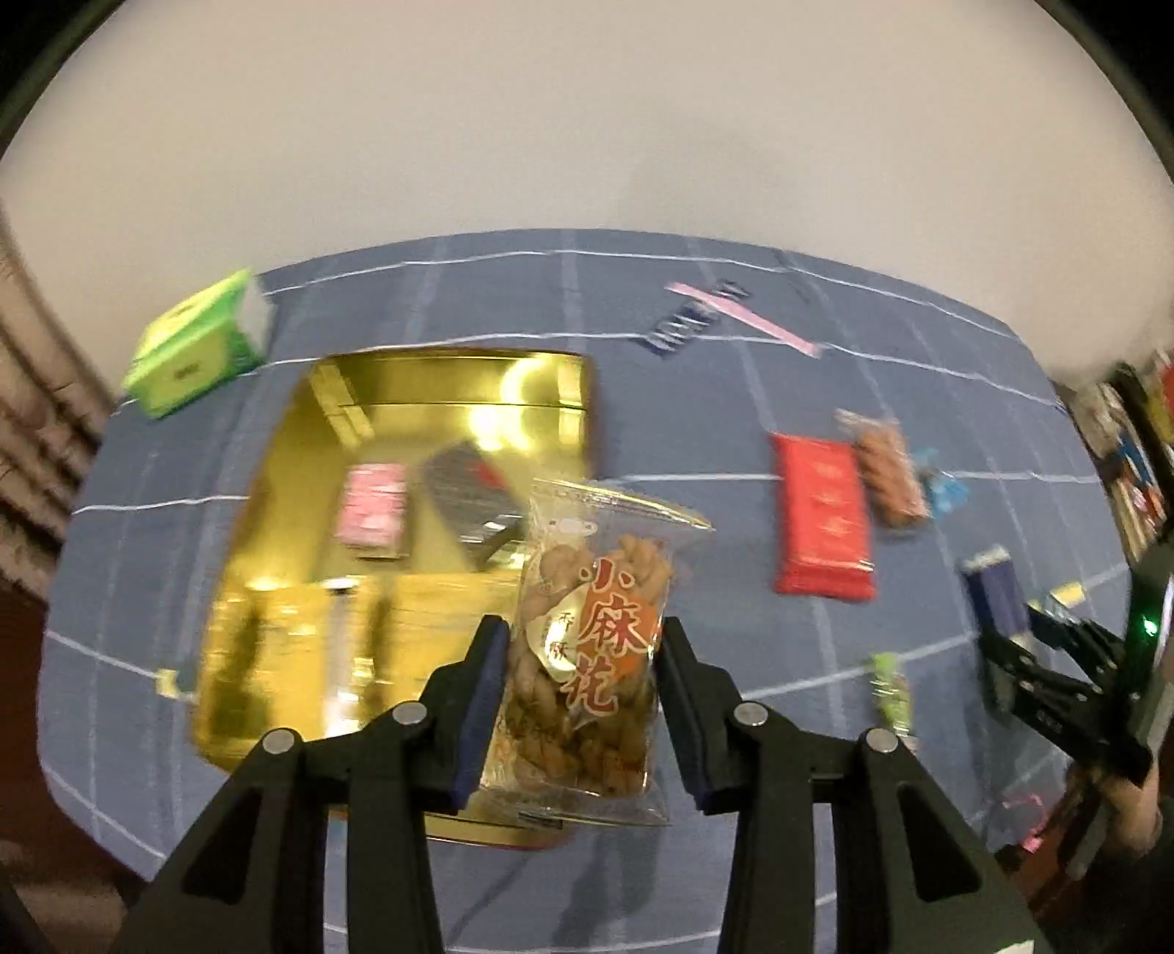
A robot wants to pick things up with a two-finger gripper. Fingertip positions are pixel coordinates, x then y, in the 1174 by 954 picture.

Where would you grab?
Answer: [[354, 585], [409, 456]]

